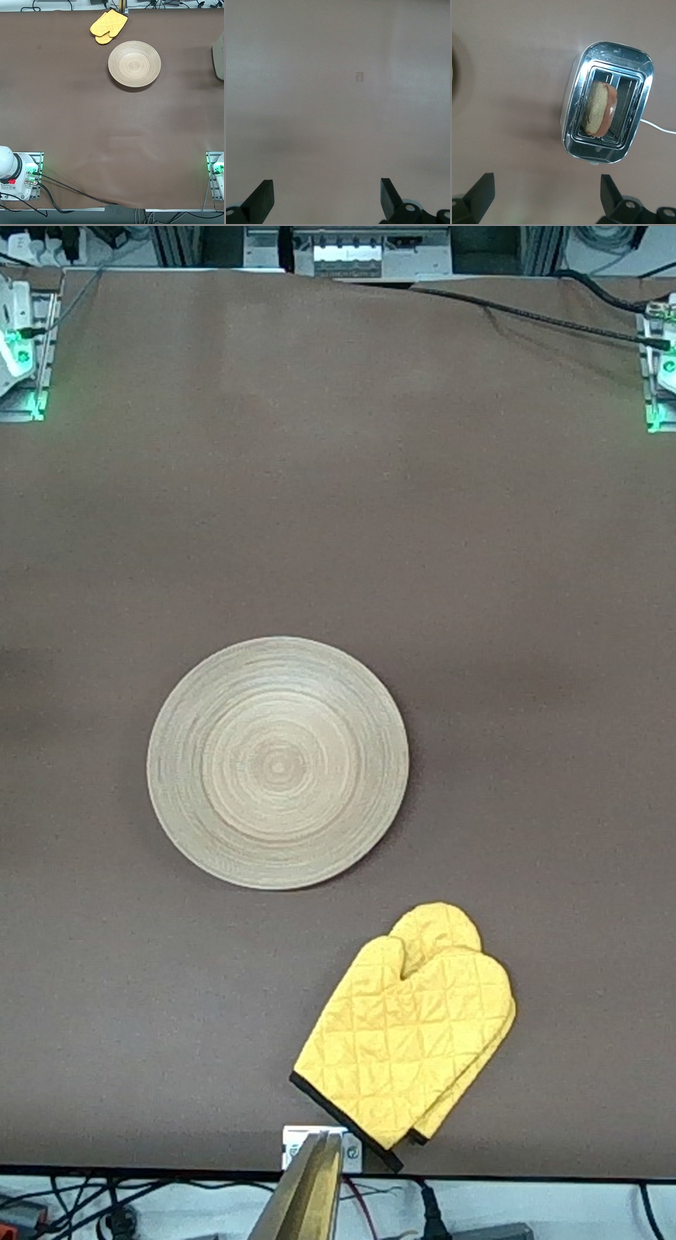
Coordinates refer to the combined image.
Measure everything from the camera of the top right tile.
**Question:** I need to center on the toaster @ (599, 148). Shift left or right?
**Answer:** right

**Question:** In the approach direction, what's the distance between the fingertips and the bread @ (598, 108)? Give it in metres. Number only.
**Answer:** 0.185

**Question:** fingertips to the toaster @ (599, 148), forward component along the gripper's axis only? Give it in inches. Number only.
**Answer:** 8.5

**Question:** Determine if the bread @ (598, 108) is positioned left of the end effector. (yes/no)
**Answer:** No.

